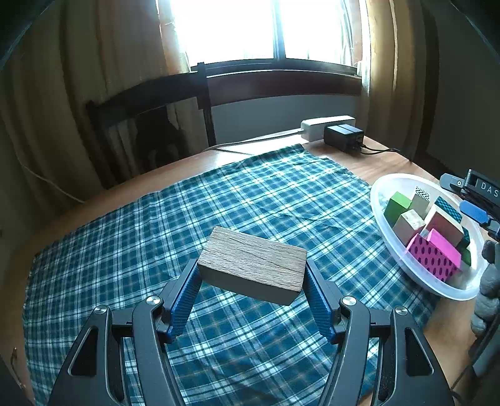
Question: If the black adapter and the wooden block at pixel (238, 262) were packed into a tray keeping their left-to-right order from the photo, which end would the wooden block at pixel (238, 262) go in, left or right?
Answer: left

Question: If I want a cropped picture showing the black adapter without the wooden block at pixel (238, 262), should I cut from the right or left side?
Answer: left

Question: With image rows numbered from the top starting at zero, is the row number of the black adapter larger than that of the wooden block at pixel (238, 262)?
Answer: no

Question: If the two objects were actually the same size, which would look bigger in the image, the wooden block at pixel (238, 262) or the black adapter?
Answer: the wooden block

